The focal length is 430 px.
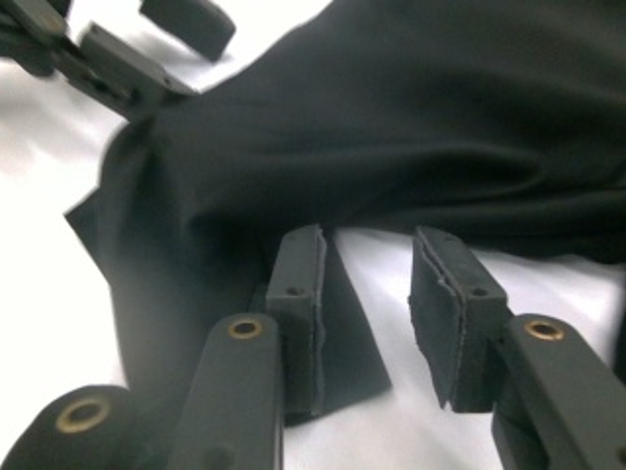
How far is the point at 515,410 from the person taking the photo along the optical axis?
0.065m

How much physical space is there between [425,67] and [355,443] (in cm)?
13.0

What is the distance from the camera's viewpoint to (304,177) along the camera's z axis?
5.16 inches

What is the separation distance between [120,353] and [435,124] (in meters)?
0.119

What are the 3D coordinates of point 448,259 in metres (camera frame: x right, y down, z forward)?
(0.027, 0.005, 0.084)

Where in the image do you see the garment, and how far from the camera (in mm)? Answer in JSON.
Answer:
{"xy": [521, 108], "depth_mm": 132}

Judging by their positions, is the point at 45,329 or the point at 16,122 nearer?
the point at 45,329

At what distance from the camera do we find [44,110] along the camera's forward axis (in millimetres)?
208

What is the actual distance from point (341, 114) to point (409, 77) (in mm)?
30

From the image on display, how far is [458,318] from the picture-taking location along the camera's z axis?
0.072m

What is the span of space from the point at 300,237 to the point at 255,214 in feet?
0.132

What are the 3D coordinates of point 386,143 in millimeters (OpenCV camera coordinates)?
(24, -30, 138)

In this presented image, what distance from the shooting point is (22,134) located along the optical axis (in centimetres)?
20.1

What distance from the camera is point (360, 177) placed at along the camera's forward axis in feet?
0.428

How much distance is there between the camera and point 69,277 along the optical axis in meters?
0.156

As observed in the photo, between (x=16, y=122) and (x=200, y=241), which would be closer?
(x=200, y=241)

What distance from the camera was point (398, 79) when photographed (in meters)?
0.159

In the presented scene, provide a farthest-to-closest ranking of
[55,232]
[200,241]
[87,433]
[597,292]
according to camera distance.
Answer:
[55,232] → [200,241] → [597,292] → [87,433]
